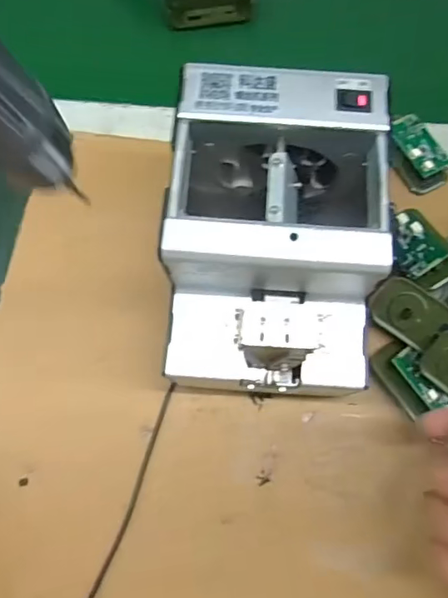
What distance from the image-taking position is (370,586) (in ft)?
1.154

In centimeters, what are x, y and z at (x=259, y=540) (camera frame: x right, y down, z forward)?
(2.5, 16.2, 36.6)

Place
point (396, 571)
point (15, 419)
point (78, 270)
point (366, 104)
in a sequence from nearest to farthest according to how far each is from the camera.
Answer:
point (366, 104)
point (396, 571)
point (15, 419)
point (78, 270)

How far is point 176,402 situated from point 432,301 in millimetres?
200

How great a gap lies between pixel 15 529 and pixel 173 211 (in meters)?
0.247

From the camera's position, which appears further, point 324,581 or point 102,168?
point 102,168

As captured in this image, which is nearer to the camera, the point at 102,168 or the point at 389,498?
the point at 389,498

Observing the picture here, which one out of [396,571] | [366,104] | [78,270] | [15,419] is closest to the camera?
[366,104]

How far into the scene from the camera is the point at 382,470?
1.207 feet

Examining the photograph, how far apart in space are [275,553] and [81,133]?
1.211 feet

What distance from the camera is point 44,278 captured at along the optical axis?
429mm

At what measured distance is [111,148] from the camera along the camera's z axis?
0.458 meters

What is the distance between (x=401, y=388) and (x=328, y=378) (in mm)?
82

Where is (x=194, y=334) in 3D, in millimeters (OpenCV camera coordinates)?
(-18, 21, 329)

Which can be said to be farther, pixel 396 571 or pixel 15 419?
pixel 15 419

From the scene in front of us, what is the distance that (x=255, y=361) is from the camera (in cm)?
31.8

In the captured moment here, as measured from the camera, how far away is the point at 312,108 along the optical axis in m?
0.288

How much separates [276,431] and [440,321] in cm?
14.2

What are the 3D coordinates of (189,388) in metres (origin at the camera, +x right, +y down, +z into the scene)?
(-0.025, 0.065, 0.394)

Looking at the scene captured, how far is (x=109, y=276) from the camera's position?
0.443 meters

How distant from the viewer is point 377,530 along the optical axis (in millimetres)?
360

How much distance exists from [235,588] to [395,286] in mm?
231

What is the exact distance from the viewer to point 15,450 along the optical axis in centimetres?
38.7
